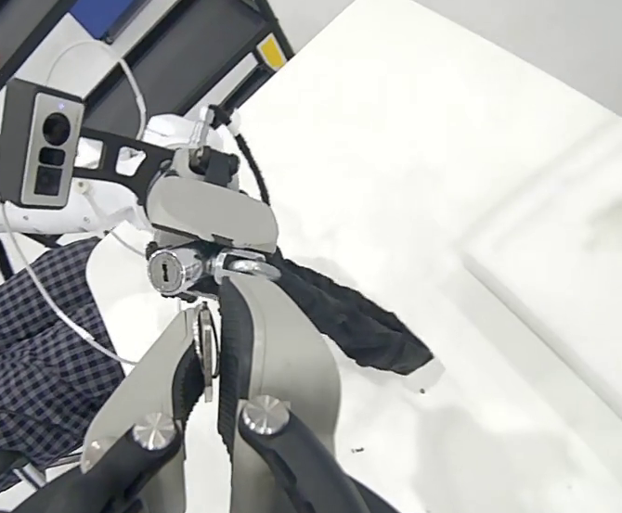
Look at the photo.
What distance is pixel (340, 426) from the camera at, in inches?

17.7 inches

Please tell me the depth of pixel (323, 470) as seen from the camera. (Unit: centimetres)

7.4 centimetres

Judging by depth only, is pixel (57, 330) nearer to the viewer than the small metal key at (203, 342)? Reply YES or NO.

NO

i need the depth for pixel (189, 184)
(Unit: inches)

8.3 inches

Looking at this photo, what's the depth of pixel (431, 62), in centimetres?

59.6 centimetres

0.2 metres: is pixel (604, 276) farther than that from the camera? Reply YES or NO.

YES

